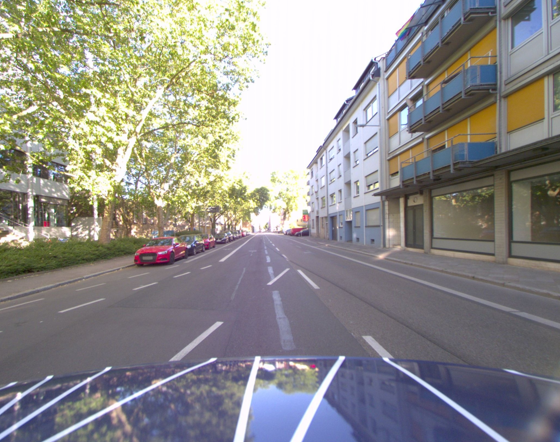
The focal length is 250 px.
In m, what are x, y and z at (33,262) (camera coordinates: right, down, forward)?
(-9.76, 1.64, 8.89)

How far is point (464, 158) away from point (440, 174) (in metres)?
1.11

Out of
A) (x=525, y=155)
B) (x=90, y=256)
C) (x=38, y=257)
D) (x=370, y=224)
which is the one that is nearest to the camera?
(x=525, y=155)

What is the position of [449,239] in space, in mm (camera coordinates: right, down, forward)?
(8638, 1010, 13628)

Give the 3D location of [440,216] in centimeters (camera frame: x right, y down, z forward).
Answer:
(813, -19, 1363)

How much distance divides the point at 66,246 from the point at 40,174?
60.0 feet

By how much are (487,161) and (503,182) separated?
1152 millimetres

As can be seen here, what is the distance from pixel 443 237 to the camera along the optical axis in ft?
44.5

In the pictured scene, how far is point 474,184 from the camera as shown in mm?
11008

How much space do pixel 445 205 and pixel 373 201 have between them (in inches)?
255

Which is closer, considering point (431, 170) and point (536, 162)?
point (536, 162)

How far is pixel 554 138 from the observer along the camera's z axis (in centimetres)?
832

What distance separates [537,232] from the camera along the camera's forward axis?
45.9 ft

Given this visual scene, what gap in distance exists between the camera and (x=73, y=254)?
36.2ft

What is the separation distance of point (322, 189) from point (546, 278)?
2887cm

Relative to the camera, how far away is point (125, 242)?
17.7 metres

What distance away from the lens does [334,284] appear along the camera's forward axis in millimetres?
7568

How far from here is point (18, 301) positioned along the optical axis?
19.8ft

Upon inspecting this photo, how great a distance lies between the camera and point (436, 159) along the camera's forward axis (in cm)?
1100

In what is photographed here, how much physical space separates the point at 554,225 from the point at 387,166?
8.62m

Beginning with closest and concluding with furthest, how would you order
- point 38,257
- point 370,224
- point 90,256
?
point 38,257 → point 90,256 → point 370,224

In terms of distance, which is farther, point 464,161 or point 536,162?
point 464,161
